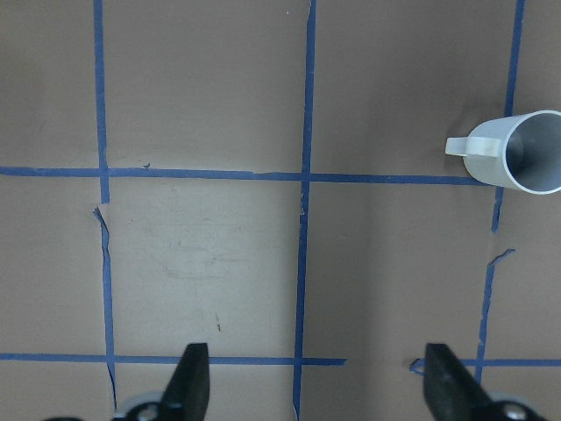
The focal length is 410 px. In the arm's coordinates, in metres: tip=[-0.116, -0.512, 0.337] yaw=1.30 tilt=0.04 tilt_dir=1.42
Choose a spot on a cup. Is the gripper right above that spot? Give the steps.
Cup: pixel (503, 142)
Where the gripper would land: (284, 228)
Offset right in the image ≈ 0.213 m
Offset up in the image ≈ 0.095 m
Image right, in the arm's axes = (cos(yaw), sin(yaw)) = (cos(1.30), sin(1.30)) = (0.267, 0.964)
Image up, in the arm's axes = (-sin(yaw), cos(yaw)) = (-0.964, 0.267)
Move = offset right × image right + offset up × image up = 0.213 × (0.267, 0.964) + 0.095 × (-0.964, 0.267) = (-0.035, 0.231) m
New position = tip + move = (-0.116, -0.512) + (-0.035, 0.231) = (-0.151, -0.281) m
Distance to move = √((-0.035)² + 0.231²) = 0.234 m
Lined up (within 0.02 m)? 0.234 ≥ 0.02, so no
